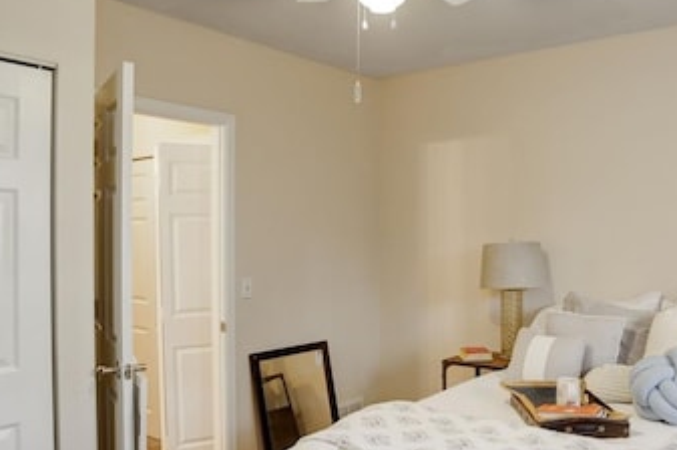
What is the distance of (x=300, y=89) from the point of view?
410 cm

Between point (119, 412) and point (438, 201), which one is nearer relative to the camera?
point (119, 412)

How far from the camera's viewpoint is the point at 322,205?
4215 millimetres

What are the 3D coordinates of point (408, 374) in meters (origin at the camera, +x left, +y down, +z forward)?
(-0.49, 1.02, 4.36)

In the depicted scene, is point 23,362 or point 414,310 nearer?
point 23,362

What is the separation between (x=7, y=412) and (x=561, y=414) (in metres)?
1.86

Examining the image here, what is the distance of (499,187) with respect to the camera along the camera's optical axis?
12.9 ft

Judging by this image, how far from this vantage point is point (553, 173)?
3.68 m

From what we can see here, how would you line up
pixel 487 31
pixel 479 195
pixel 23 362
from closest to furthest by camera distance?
1. pixel 23 362
2. pixel 487 31
3. pixel 479 195

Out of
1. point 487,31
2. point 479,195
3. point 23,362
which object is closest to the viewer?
point 23,362

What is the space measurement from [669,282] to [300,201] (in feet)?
7.23

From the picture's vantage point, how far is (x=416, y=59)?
13.3ft

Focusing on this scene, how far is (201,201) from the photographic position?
4.37 meters

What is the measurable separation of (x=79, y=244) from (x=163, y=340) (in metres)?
1.87

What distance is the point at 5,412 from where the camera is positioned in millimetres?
2333

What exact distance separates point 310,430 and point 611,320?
6.56ft

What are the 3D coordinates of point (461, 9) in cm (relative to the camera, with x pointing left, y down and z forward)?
(-60, -105, 311)

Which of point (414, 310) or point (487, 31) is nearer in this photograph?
point (487, 31)

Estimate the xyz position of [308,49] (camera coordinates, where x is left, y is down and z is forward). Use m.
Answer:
(0.16, -1.03, 3.91)

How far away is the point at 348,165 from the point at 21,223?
2.34 metres

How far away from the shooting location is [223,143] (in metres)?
3.72

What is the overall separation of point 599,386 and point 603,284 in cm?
101

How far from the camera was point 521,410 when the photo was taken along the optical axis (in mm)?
2385
